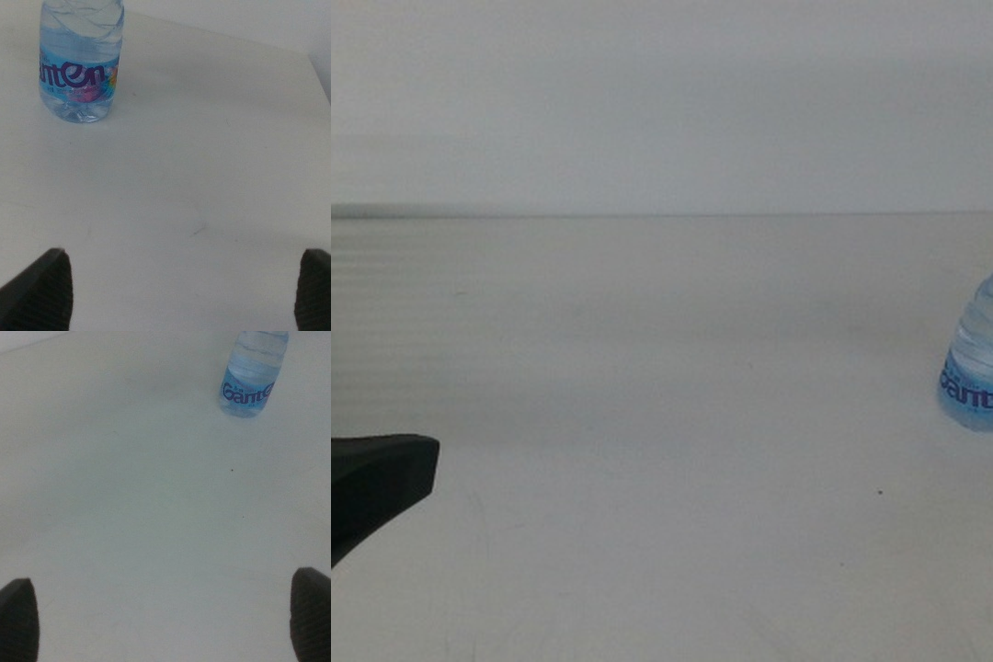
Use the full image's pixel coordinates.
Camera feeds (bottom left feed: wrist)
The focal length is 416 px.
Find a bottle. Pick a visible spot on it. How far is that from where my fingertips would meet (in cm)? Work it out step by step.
Where the fingertips would meet: pixel (168, 605), depth ≈ 11.9 cm
Bottle: pixel (251, 372), depth ≈ 49.5 cm
Forward = object depth − fingertip depth = 49.5 − 11.9 = 37.6 cm
Right of the fingertips ≈ 11.1 cm
Down from the fingertips ≈ -17.8 cm
Total distance = √(forward² + right² + down²) = √(37.6² + 11.1² + (-17.8)²) = 43.1 cm
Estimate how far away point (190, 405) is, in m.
0.575
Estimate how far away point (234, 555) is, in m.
0.437
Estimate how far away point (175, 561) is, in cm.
42.7
